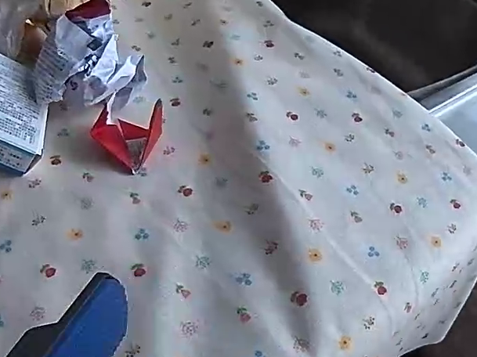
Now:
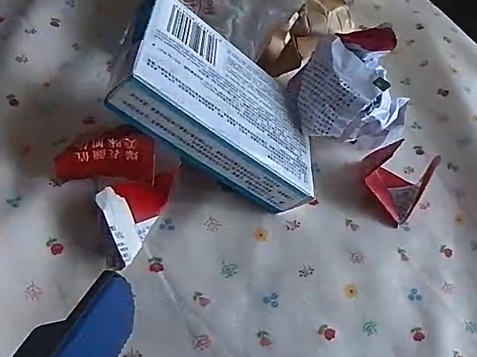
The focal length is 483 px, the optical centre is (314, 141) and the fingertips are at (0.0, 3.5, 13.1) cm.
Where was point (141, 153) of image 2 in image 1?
out of view
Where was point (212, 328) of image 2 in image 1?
out of view
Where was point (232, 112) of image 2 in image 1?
out of view
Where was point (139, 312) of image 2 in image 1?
out of view
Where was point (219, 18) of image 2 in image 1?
out of view
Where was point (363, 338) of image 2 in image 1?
[81, 275]
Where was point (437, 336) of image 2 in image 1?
[159, 271]
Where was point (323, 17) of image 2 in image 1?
[63, 1]
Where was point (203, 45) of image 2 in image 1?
out of view
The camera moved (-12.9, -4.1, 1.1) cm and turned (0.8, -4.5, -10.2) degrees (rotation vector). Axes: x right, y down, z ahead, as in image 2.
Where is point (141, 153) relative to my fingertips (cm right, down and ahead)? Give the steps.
In image 1: out of view, so can't triangulate
Depth ≈ 20.5 cm
Right of the camera ≈ -7.7 cm
Down from the camera ≈ 0.5 cm
Offset = (right, down, depth) − fingertips = (-7.7, 0.5, 20.5) − (0.0, 3.5, 13.1) = (-7.7, -3.0, 7.4) cm
Between the fingers? no
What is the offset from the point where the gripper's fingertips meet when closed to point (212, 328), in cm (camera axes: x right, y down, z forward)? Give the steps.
In image 1: out of view, so can't triangulate
Depth ≈ 18.7 cm
Right of the camera ≈ -4.3 cm
Down from the camera ≈ 7.8 cm
Offset = (right, down, depth) − fingertips = (-4.3, 7.8, 18.7) − (0.0, 3.5, 13.1) = (-4.3, 4.3, 5.6) cm
Between the fingers? no
